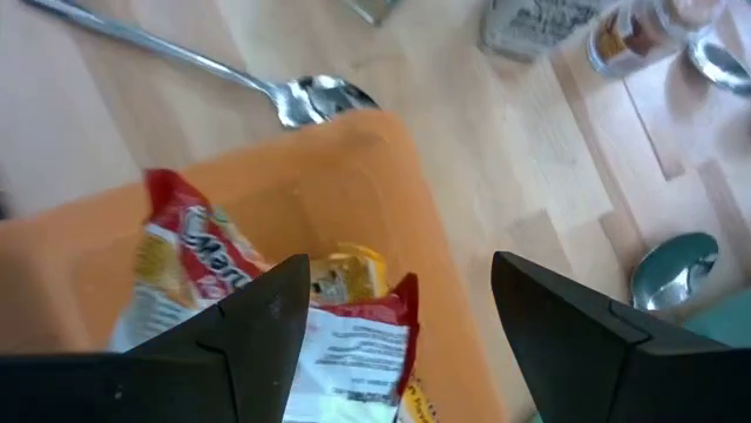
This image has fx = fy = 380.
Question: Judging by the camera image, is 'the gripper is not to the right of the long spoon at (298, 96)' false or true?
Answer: false

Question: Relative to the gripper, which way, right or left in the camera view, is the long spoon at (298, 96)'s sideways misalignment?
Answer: left

